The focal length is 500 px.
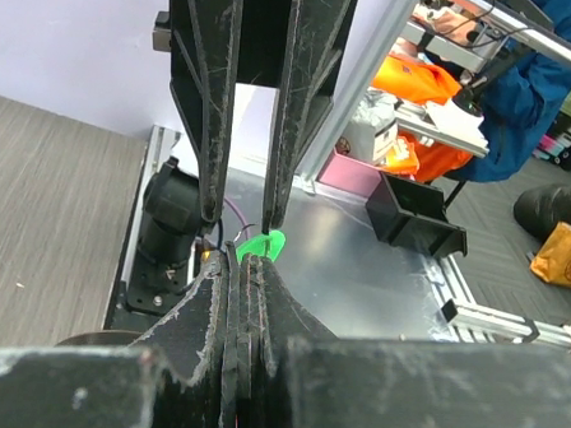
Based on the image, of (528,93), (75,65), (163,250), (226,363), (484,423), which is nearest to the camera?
(484,423)

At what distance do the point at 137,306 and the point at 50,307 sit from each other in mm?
92

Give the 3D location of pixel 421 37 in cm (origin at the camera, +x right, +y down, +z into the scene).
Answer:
(24.0, -31.4, 89.6)

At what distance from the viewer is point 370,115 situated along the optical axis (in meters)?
0.893

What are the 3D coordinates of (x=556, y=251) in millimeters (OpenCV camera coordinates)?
(1505, 208, 2878)

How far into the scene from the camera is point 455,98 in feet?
4.812

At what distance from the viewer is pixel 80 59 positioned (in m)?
0.763

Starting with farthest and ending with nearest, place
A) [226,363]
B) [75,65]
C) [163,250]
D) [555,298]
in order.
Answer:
[555,298] > [75,65] > [163,250] > [226,363]

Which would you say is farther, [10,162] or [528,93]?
[528,93]

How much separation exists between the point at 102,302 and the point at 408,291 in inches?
19.14

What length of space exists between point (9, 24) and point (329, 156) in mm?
571

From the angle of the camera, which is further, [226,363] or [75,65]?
[75,65]

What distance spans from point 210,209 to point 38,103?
0.770m

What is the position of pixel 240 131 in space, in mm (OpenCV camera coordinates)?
(-81, -145, 877)

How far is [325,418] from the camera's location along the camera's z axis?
0.108 feet

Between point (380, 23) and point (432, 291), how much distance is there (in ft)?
1.447

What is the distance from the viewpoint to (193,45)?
0.594 ft

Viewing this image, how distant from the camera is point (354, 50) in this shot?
2.641 feet

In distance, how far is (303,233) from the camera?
822 mm

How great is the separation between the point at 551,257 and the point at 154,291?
2.827 meters

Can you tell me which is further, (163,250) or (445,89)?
(445,89)

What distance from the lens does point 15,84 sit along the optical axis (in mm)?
772

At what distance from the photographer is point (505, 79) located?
4.554 feet
